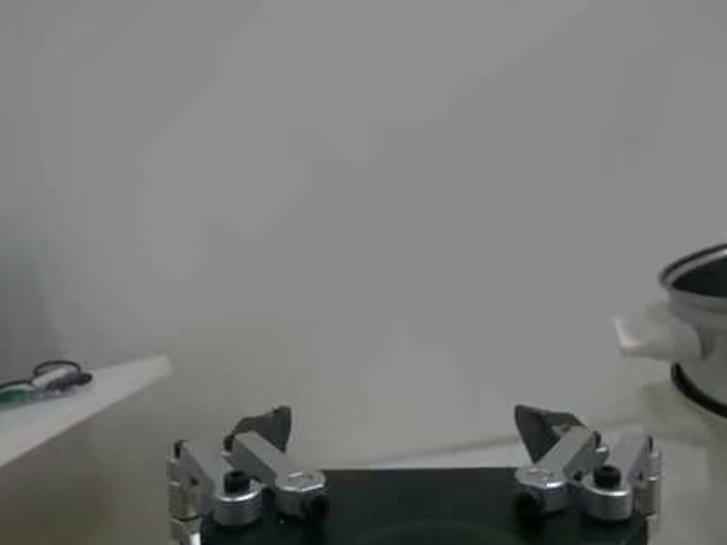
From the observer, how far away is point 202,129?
2.379ft

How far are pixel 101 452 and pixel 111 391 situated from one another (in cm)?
33.5

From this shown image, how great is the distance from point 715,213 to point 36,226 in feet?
2.865

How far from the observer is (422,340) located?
2.304ft

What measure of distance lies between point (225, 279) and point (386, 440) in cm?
30.1

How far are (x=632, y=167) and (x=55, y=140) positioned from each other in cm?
74.2

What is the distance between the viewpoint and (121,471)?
2.665 ft

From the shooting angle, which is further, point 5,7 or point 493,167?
point 5,7

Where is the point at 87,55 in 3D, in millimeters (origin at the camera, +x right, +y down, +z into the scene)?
(-364, -286, 745)

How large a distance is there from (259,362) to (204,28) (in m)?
0.434

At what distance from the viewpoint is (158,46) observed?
0.724 meters

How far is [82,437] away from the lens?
2.683 ft

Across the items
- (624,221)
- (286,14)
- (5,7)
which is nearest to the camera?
(624,221)

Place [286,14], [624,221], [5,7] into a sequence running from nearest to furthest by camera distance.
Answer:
[624,221] → [286,14] → [5,7]

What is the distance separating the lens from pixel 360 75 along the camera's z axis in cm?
67.8

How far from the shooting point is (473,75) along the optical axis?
0.652m

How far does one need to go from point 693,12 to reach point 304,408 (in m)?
0.654

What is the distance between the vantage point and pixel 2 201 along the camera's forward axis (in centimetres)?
79.5

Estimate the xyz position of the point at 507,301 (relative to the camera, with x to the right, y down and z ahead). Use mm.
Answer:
(175, 35, 676)

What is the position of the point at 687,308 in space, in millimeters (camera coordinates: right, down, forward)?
(197, 22, 333)

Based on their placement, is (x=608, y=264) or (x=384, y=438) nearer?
(x=608, y=264)

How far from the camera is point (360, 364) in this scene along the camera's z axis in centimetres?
72.2
